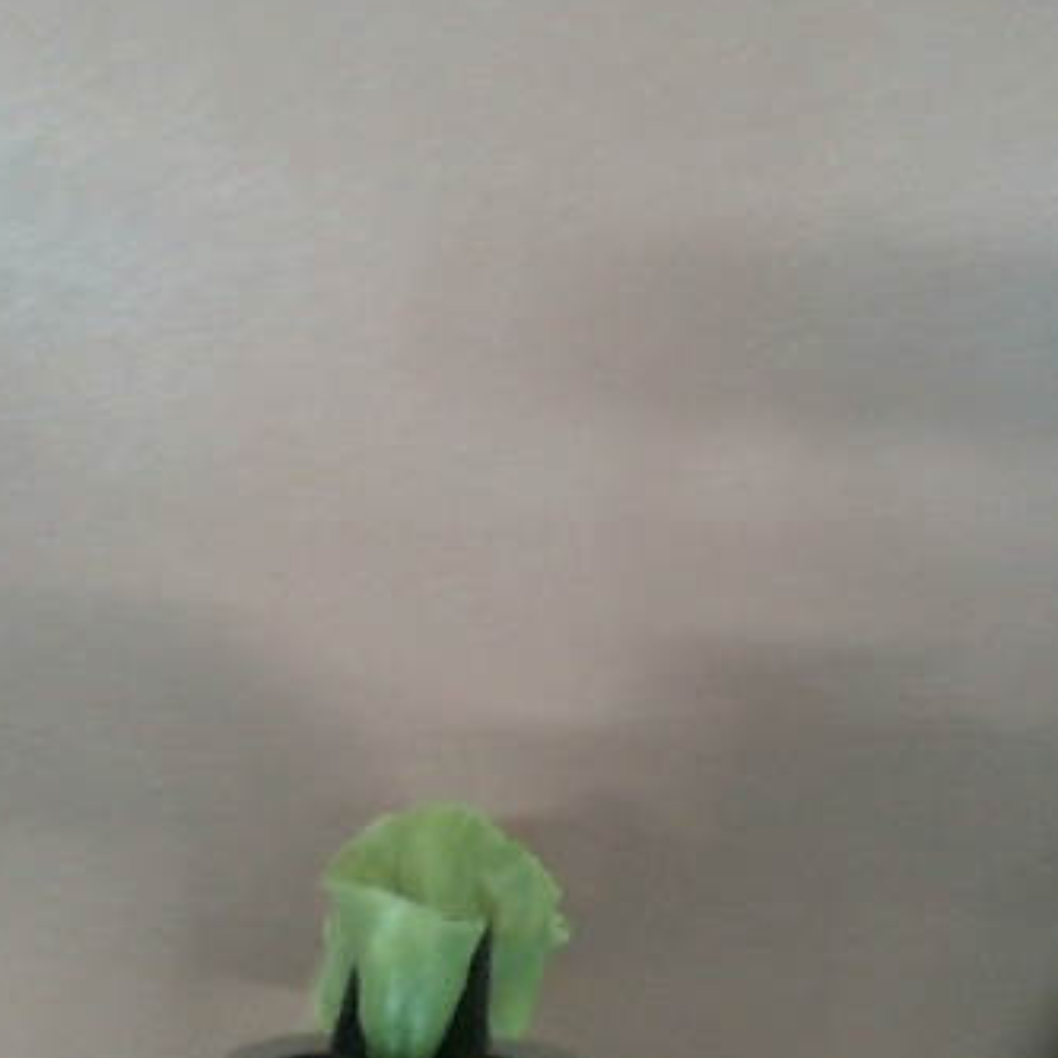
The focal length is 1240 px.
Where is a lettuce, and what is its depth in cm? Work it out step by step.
Pixel: (430, 938)
Endpoints: (356, 1010), (529, 851)
Apparent size = √((529 - 356)² + (1010 - 851)²) = 235 px
Physical size ≈ 2.9 cm
Distance from the camera = focal length × physical size / apparent size = 1240 × 2.9 / 235 = 15.3 cm
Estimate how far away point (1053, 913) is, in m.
0.231
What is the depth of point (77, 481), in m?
0.223
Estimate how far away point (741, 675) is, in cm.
22.4
